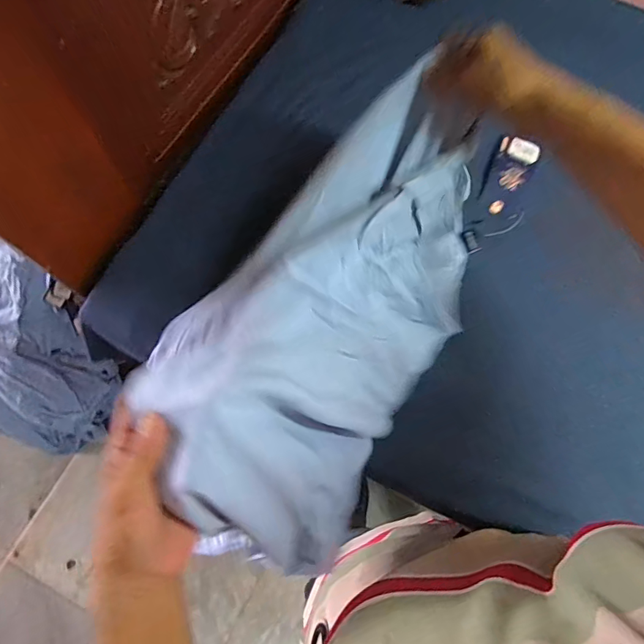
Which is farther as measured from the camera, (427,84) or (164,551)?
(427,84)

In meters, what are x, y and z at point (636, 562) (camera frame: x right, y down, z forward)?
(0.177, 0.136, 0.241)

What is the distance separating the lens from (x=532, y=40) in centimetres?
68.2

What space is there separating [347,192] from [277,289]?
11.9cm

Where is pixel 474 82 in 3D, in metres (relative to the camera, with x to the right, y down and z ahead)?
(0.123, -0.193, 0.345)

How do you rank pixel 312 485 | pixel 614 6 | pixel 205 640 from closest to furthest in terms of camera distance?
pixel 312 485 → pixel 614 6 → pixel 205 640

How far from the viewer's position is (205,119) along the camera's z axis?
0.54 m

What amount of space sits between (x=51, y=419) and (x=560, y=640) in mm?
1047

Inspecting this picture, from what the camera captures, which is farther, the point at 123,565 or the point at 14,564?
the point at 14,564

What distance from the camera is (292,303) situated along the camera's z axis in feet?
1.15

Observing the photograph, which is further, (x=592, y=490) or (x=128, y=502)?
(x=592, y=490)

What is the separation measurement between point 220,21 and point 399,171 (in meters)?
0.33

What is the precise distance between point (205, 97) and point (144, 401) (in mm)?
429

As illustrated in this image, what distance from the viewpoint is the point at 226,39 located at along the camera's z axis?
0.53 metres

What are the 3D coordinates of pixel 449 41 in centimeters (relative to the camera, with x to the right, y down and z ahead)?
(10.4, -22.8, 34.8)

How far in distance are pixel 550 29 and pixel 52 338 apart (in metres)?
1.10

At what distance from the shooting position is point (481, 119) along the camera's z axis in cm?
36.2

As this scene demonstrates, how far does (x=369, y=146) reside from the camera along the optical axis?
1.262 ft

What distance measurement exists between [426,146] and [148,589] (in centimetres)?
39.2

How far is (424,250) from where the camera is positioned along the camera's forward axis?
1.446 feet

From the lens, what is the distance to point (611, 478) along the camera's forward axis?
422 millimetres

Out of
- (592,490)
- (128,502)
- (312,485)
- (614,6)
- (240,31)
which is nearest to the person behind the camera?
(128,502)

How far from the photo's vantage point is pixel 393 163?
386mm
